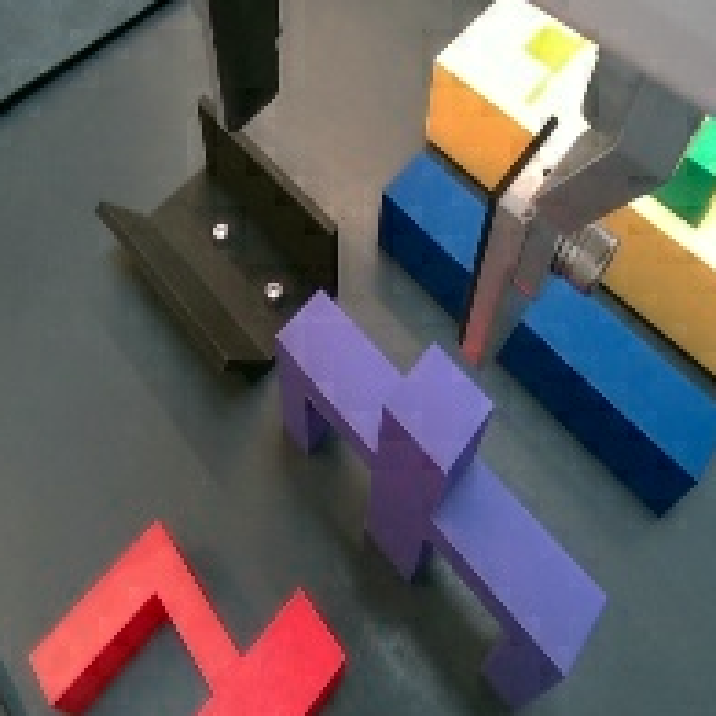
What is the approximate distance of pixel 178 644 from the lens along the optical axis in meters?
0.270

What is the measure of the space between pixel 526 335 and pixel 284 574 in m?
0.158

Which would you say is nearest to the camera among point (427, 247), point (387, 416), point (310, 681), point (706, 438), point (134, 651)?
point (387, 416)

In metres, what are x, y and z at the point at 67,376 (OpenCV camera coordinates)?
(-0.168, 0.008, 0.323)

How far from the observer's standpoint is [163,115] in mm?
412

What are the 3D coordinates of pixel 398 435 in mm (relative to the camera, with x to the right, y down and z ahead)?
(15, 21, 217)

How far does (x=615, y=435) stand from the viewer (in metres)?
0.303

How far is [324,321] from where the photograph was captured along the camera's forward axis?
266 millimetres

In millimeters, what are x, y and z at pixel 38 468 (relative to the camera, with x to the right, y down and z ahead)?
(-172, 45, 300)

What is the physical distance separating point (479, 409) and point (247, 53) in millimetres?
124

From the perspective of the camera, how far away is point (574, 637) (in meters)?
0.218

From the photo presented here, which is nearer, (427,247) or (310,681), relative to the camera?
(310,681)

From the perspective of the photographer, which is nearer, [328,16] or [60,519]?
[60,519]

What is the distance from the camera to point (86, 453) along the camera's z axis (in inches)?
12.01

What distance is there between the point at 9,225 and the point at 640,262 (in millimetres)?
398

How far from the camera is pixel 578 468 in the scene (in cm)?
31.9

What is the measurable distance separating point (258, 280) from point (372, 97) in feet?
0.514

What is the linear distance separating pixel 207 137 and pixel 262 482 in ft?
0.575

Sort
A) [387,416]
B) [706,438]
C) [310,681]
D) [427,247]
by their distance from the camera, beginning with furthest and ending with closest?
[427,247], [706,438], [310,681], [387,416]

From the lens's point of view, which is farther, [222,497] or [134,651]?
[222,497]

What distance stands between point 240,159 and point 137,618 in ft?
0.669

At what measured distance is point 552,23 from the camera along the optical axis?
0.391 meters

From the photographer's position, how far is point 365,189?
39.2 cm
